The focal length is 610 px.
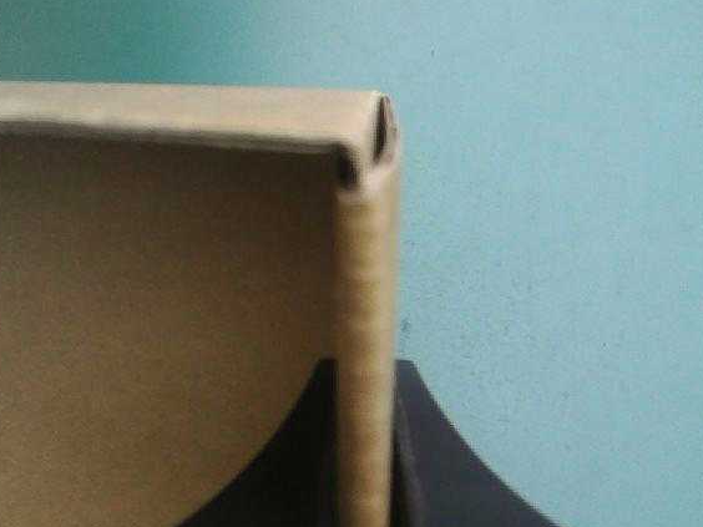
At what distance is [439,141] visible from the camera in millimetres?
453

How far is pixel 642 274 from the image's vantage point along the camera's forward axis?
425 millimetres

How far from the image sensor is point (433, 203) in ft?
1.444

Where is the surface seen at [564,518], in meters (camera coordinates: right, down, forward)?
(0.130, 0.156, 0.385)

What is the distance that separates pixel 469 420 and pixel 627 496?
105 millimetres

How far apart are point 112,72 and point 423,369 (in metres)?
0.320

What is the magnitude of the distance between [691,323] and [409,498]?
405 millimetres

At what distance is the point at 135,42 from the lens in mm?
477

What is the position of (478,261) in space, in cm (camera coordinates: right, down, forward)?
(8.8, -0.2, 42.9)

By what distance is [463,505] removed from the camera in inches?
2.88

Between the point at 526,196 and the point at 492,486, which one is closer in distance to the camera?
the point at 492,486

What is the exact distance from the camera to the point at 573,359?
0.410m

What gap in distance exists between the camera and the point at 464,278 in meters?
0.425

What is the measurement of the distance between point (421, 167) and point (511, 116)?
3.15 inches

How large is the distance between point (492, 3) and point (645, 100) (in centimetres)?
13.9

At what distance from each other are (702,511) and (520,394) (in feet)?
0.416

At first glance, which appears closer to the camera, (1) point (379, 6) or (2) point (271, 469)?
(2) point (271, 469)

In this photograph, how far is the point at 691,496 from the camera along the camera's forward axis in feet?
1.270

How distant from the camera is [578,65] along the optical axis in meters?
0.469

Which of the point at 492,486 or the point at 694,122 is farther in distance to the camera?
the point at 694,122

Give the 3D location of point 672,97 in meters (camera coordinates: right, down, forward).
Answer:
(0.242, -0.125, 0.461)
